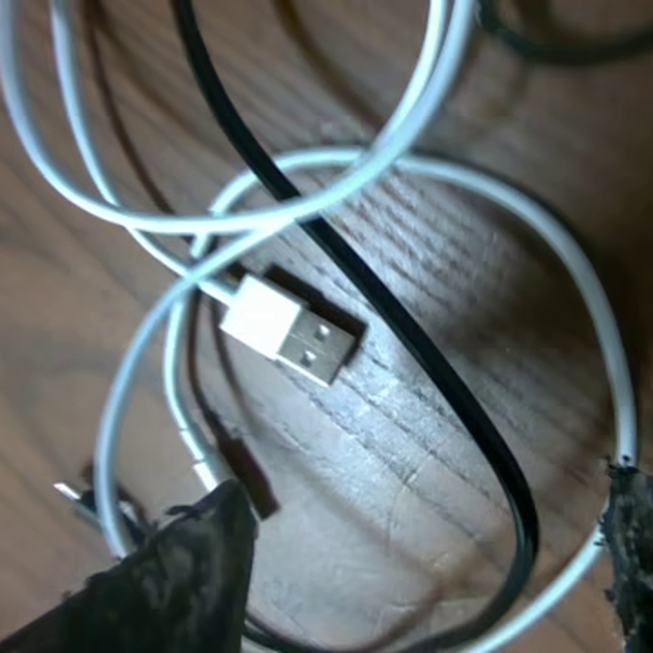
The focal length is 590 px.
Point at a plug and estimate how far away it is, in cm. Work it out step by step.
Position in the image: (271, 320)
Opposite edges: (233, 298), (343, 362)
Apparent size = sqrt((343 - 233)^2 + (362 - 298)^2) = 127 px
Physical size: about 2.6 cm
Distance = focal length * physical size / apparent size = 590 * 2.6 / 127 = 12.1 cm
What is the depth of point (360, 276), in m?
0.114
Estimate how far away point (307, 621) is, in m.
0.152
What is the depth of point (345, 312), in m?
0.120
